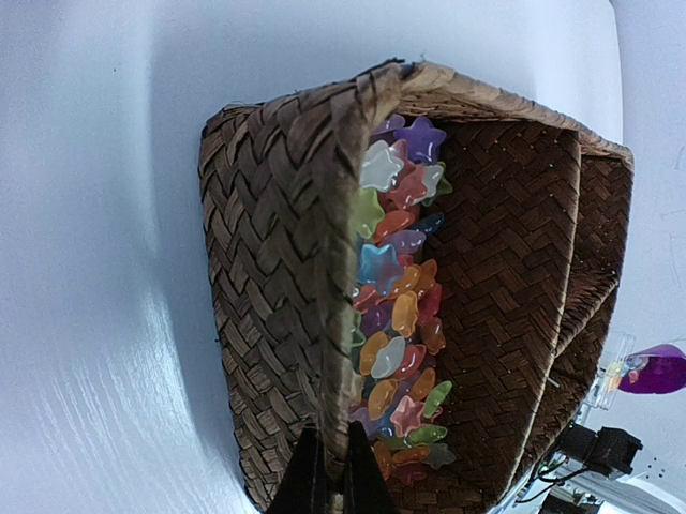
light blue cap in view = no
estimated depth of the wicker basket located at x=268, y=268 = 8.8 cm
